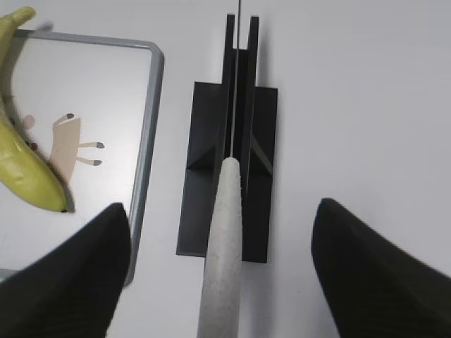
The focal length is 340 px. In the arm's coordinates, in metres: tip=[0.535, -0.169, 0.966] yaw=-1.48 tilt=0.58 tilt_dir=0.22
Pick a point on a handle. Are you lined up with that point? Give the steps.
Handle: pixel (224, 240)
Where the gripper would land: (230, 222)
Gap right in the image ≈ -0.003 m
Gap up in the image ≈ -0.009 m
Image right, in the arm's axes = (cos(yaw), sin(yaw)) = (cos(-1.48), sin(-1.48)) = (0.091, -0.996)
Image up, in the arm's axes = (-sin(yaw), cos(yaw)) = (0.996, 0.091)
Move = gap right × image right + gap up × image up = -0.003 × (0.091, -0.996) + (-0.009) × (0.996, 0.091) = (-0.009, 0.002) m
Goal = tip + move = (0.535, -0.169) + (-0.009, 0.002) = (0.526, -0.167) m
Length of the move = √((-0.009)² + 0.002²) = 0.009 m
Lined up (within 0.02 m)? 0.009 < 0.02, so yes
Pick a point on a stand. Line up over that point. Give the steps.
Stand: pixel (226, 141)
Where the gripper would land: (230, 222)
Gap right in the image ≈ -0.002 m
Gap up in the image ≈ 0.043 m
Image right, in the arm's axes = (cos(yaw), sin(yaw)) = (cos(-1.48), sin(-1.48)) = (0.091, -0.996)
Image up, in the arm's axes = (-sin(yaw), cos(yaw)) = (0.996, 0.091)
Move = gap right × image right + gap up × image up = -0.002 × (0.091, -0.996) + 0.043 × (0.996, 0.091) = (0.043, 0.006) m
Goal = tip + move = (0.535, -0.169) + (0.043, 0.006) = (0.578, -0.163) m
Length of the move = √(0.043² + 0.006²) = 0.043 m
Lined up to begin with (within 0.02 m)? 0.043 ≥ 0.02, so no
